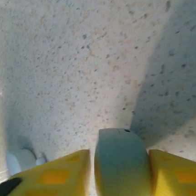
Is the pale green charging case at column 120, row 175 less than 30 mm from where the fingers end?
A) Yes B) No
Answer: A) Yes
